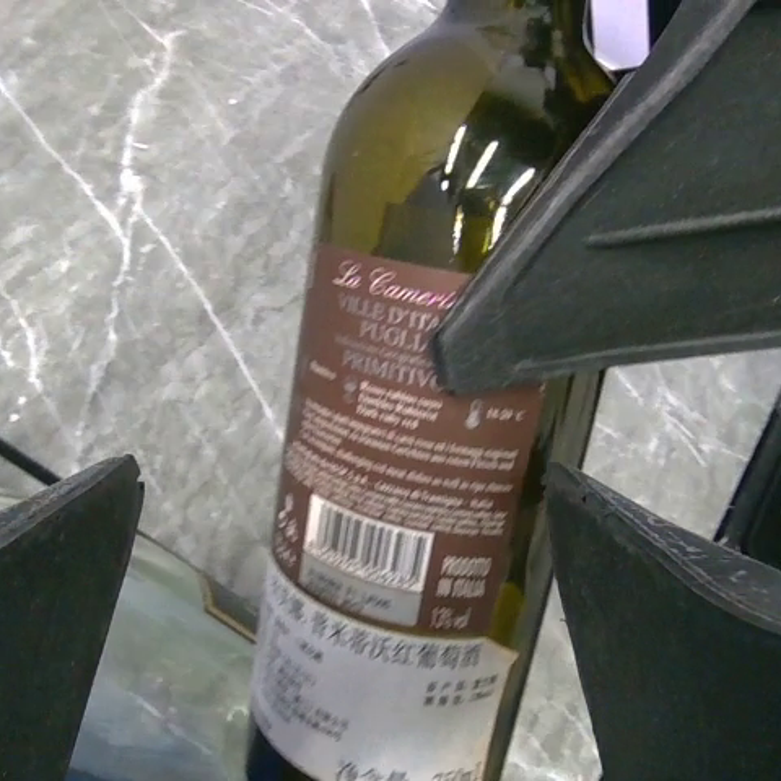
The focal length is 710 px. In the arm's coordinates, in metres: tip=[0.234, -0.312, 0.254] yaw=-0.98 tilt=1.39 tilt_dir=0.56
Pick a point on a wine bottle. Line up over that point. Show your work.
Wine bottle: pixel (412, 568)
Spot straight below the gripper: (340, 477)
Error right in the image ~ 0.018 m
Error up in the image ~ -0.017 m
Image right, in the arm's axes = (cos(yaw), sin(yaw)) = (cos(-0.98), sin(-0.98)) = (0.557, -0.830)
Image up, in the arm's axes = (-sin(yaw), cos(yaw)) = (0.830, 0.557)
Move = error right * image right + error up * image up = 0.018 * (0.557, -0.830) + (-0.017) * (0.830, 0.557) = (-0.004, -0.024) m
Goal = tip + move = (0.234, -0.312) + (-0.004, -0.024) = (0.230, -0.336) m
Length of the move = sqrt((-0.004)**2 + (-0.024)**2) = 0.024 m
Lined up before the move (within 0.02 m)? 0.024 >= 0.02, so no
